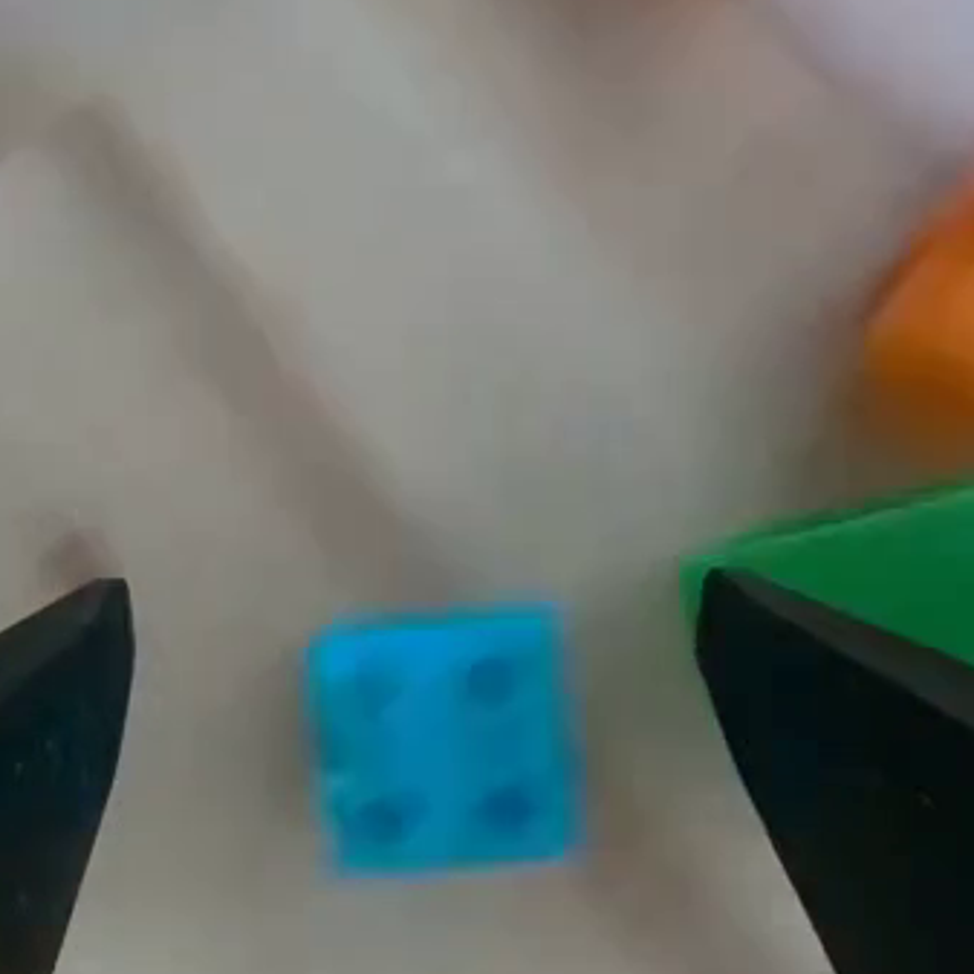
To grasp the small blue block, what opening width is needed in meters? roughly 0.029 metres
how far away is the small blue block from the camera in this shot
(Unit: meters) I'd say 0.106 metres.
